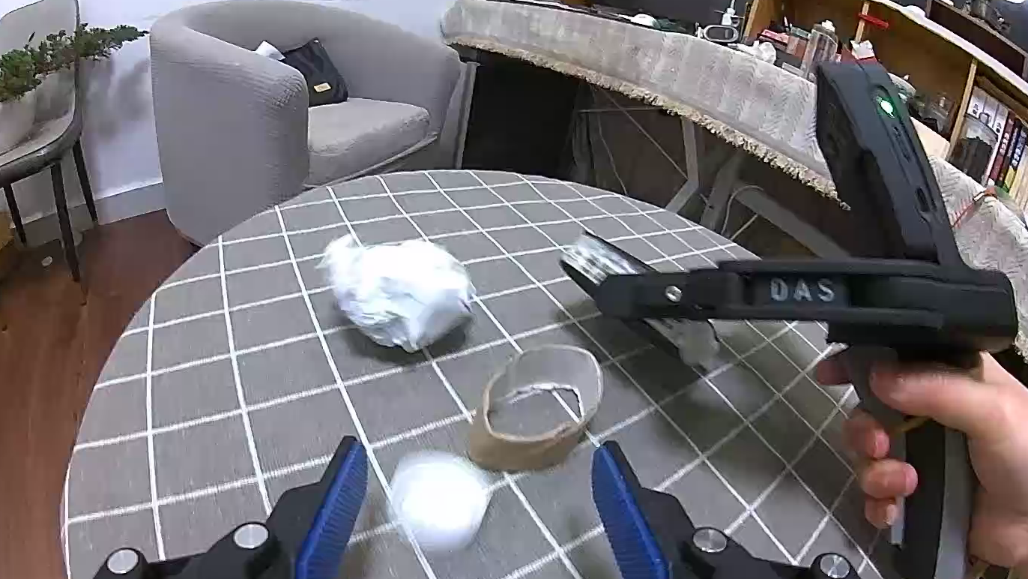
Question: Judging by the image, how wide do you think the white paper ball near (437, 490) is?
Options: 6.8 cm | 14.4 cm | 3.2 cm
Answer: 3.2 cm

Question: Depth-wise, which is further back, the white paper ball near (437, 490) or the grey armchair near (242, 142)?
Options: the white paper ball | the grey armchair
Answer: the grey armchair

